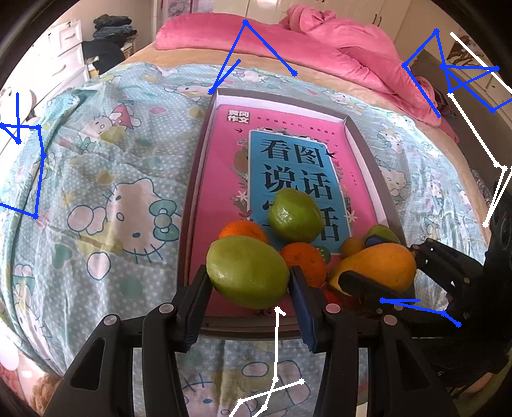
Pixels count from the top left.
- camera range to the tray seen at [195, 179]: 177 millimetres.
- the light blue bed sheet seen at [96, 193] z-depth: 165 millimetres.
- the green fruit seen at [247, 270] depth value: 98 millimetres.
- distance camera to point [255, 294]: 97 millimetres.
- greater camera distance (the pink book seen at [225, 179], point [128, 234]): The pink book seen at [225, 179].
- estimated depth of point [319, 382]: 127 millimetres.
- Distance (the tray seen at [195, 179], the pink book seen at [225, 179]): 35 millimetres.
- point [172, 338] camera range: 62 millimetres.
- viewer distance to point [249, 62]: 410 millimetres.
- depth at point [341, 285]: 126 millimetres.
